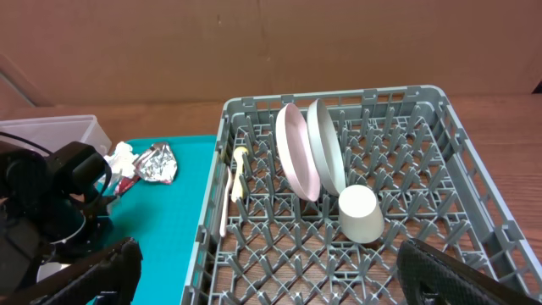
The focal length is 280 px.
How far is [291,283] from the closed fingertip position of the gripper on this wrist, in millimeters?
416

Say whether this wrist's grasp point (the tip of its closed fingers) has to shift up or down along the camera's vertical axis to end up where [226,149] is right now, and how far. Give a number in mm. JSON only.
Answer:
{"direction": "up", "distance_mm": 39}

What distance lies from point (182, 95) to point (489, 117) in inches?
31.82

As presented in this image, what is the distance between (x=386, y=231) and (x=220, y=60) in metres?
0.559

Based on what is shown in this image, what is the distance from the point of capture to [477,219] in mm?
468

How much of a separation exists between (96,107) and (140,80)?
223mm

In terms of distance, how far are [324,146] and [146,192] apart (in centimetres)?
42.8

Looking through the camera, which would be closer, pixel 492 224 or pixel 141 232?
pixel 492 224

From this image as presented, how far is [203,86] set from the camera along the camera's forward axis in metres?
0.792

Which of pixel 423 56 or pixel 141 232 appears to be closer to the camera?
pixel 141 232

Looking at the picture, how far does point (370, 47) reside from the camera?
0.647 meters

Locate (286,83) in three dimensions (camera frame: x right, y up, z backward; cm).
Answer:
(5.0, 18.5, -75.1)

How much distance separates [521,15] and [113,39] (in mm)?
931

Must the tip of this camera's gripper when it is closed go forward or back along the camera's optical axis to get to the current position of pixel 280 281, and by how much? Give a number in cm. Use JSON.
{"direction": "forward", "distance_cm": 36.8}

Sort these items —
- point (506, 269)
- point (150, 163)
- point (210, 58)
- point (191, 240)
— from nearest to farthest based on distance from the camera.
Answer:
point (506, 269), point (191, 240), point (150, 163), point (210, 58)

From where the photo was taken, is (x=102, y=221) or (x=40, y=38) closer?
(x=102, y=221)

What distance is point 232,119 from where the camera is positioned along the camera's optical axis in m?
0.657

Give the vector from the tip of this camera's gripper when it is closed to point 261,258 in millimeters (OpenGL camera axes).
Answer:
(-12, -144, -363)

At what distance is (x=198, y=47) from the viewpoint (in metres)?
0.697

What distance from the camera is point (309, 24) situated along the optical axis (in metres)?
0.625

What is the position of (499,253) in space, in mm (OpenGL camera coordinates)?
(354, -157, -418)

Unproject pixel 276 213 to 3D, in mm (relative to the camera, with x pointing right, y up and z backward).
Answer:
(16, -122, -543)

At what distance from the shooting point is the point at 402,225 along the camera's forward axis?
0.481 meters

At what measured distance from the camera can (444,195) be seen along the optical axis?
0.536 m

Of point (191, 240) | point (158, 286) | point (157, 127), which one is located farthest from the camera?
point (157, 127)

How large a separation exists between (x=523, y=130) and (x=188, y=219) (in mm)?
765

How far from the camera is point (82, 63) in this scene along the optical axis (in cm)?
78.1
